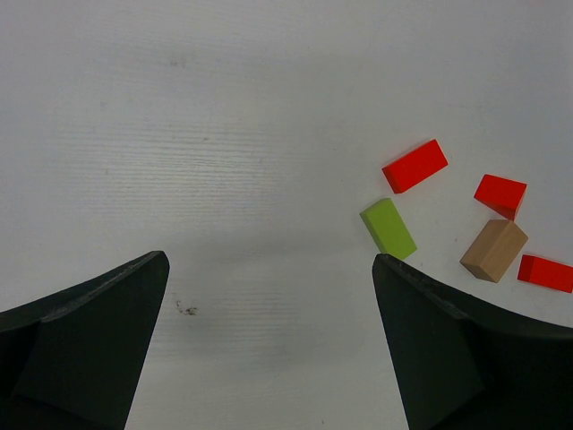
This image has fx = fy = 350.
Taking x as the pixel column, increasing rightward, which object would argmin over x return: the bright red wooden block located at (538, 270) or the lime green block located at (382, 219)? -> the lime green block
If you swept your gaze across the photo from one side edge to the other, which edge, right or left, should you start from to reach the lime green block located at (382, 219) as early as possible? -> right
Which way should the plain tan wooden block located at (496, 246) be pushed to move it toward the middle of the photo, left or right? -> left
